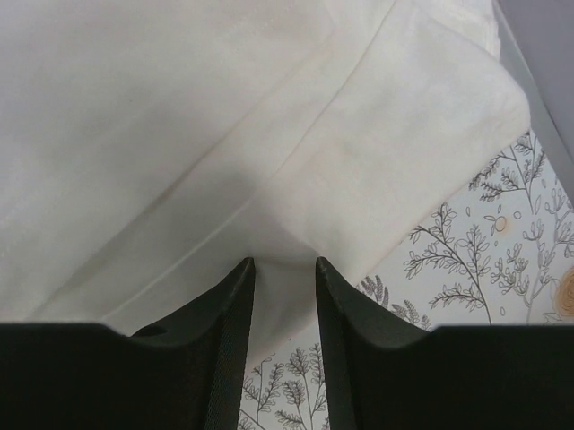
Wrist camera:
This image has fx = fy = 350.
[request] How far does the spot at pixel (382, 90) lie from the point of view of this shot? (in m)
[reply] ~0.167 metres
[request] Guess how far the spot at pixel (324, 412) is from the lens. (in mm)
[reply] ~187 millimetres
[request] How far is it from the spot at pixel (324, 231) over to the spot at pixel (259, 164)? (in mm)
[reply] ~46 millimetres
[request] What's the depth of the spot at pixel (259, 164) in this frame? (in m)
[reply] ~0.152 metres
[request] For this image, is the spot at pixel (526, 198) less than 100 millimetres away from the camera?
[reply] Nope
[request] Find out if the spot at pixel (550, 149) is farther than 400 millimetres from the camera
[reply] Nope
